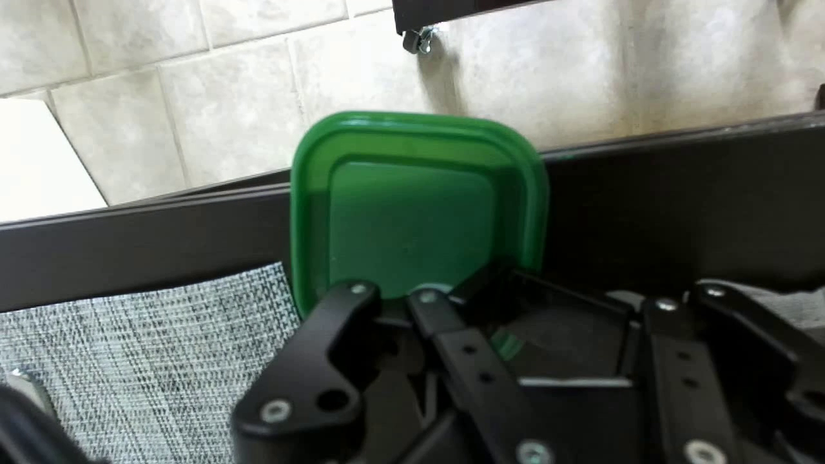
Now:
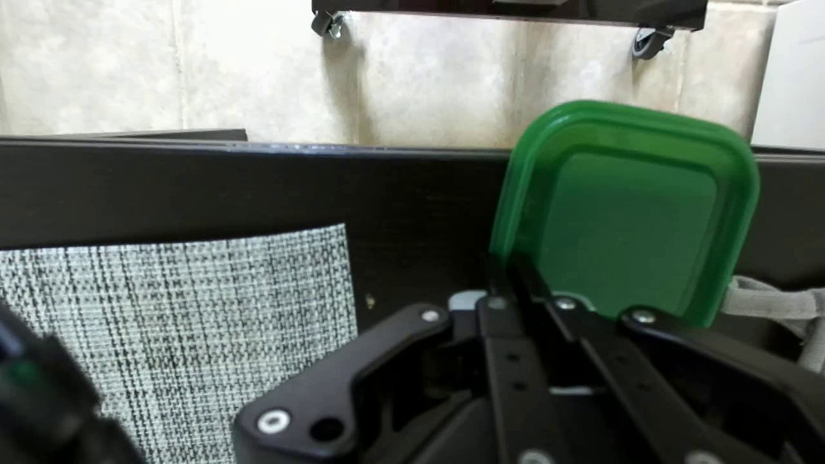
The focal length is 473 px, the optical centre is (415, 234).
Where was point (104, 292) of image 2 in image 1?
[119, 332]
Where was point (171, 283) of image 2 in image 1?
[157, 323]
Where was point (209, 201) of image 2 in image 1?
[174, 254]
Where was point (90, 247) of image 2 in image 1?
[103, 297]
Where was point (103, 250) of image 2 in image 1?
[111, 299]
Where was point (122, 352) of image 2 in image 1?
[142, 378]
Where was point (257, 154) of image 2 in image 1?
[199, 212]
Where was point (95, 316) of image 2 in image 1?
[118, 350]
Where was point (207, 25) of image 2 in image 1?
[318, 67]
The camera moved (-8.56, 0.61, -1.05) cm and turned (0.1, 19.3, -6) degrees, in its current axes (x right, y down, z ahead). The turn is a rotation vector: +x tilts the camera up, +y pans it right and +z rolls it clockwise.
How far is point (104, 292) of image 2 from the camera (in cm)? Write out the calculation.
Same point in image 1: (119, 332)
Lens distortion: small
Without the rotation = (119, 332) rotated by (-0.1, -19.3, 6) degrees = (-190, 315)
Disparity in x = -190 − 104 = -294 px
Pixels from centre = -190 − 415 = -605 px
Depth = (focal length × move right − pixels from centre × move ahead) / disparity = (473 × (-8.56) − (-605) × (-1.05)) / (-294) = (-4048.88 − 635.25) / (-294) = -4684.13 / (-294) = 15.9 cm
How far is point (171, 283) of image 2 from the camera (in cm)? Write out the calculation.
Same point in image 1: (157, 323)
Lens distortion: small
Without the rotation = (157, 323) rotated by (-0.1, -19.3, 6) degrees = (-121, 306)
Disparity in x = -121 − 171 = -292 px
Pixels from centre = -121 − 415 = -536 px
Depth = (focal length × move right − pixels from centre × move ahead) / disparity = (473 × (-8.56) − (-536) × (-1.05)) / (-292) = (-4048.88 − 562.8) / (-292) = -4611.68 / (-292) = 15.8 cm
